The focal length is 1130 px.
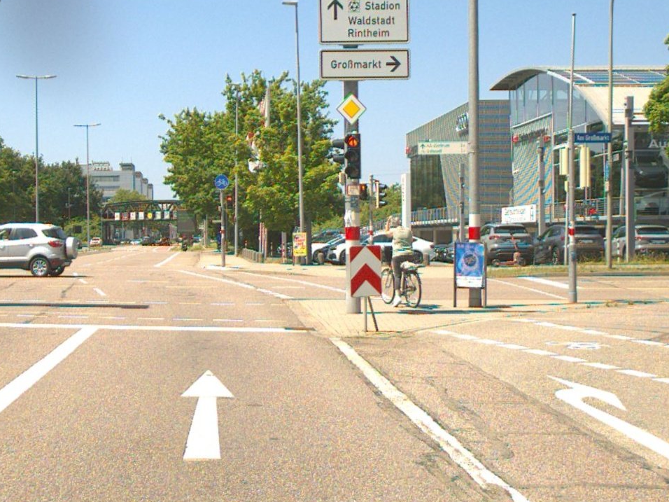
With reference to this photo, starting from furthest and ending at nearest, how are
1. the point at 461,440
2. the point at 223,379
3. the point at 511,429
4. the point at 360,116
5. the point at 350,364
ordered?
the point at 360,116 > the point at 350,364 > the point at 223,379 > the point at 511,429 > the point at 461,440

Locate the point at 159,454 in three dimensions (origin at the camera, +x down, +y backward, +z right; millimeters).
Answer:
(1349, -7802, -1216)

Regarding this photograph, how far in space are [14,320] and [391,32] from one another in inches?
337

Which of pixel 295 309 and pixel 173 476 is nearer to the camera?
pixel 173 476

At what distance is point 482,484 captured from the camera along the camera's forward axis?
7202 mm

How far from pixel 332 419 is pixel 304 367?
3.68 metres

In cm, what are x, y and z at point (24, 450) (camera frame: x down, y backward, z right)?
(133, -781, -218)

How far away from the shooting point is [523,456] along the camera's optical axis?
8.31 meters

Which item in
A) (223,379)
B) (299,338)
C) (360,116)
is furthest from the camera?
(360,116)

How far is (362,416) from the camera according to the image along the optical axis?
32.0 feet

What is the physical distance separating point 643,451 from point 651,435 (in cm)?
63

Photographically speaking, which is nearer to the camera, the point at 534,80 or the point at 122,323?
the point at 122,323

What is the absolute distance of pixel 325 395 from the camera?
35.8 feet

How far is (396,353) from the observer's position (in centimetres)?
1477

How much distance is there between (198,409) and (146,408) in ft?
1.50

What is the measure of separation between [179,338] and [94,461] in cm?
856

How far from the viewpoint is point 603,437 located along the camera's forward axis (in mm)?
9165

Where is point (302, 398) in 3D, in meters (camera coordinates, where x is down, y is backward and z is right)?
(1.33, -10.71, -0.30)

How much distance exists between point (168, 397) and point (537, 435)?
3473mm

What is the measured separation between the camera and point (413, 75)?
2360 centimetres

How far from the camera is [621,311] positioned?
2198cm

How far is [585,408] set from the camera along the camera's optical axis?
1066cm
